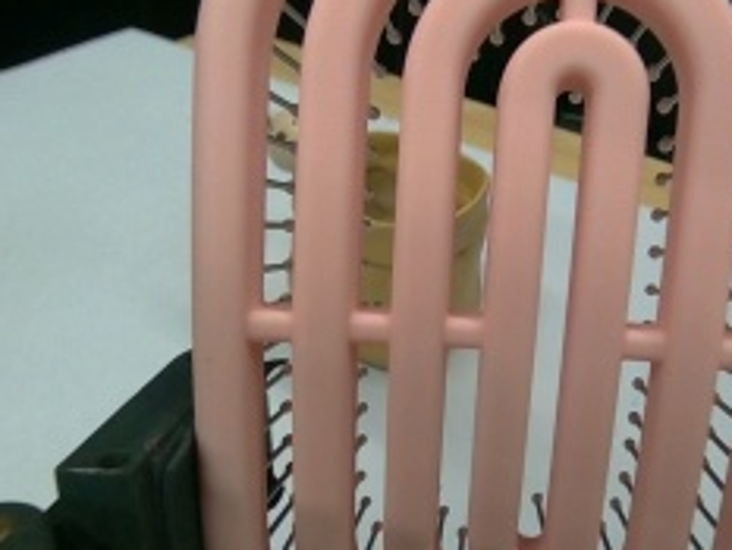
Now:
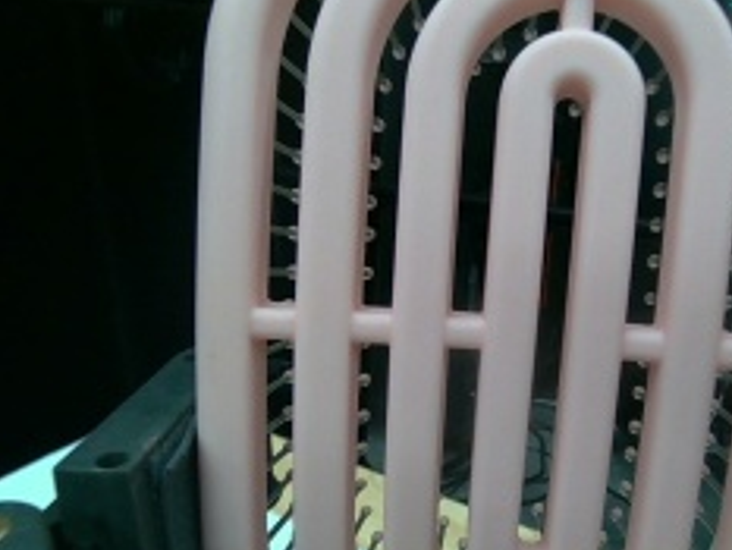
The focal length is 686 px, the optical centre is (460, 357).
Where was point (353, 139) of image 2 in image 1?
moved
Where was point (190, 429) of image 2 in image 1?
on the gripper
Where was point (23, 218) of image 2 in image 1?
out of view
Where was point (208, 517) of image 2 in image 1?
moved
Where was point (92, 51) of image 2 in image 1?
out of view
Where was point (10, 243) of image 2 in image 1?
out of view
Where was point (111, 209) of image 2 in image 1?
out of view
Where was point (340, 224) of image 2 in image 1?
moved
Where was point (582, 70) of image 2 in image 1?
moved
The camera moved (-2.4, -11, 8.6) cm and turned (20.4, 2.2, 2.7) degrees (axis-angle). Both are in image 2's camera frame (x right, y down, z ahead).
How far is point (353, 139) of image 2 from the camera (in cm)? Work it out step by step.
Same point in image 1: it moved, so can't triangulate
Depth ≈ 6.8 cm
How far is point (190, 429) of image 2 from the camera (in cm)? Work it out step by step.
Same point in image 1: it moves with the camera, so can't triangulate
Depth ≈ 7.8 cm
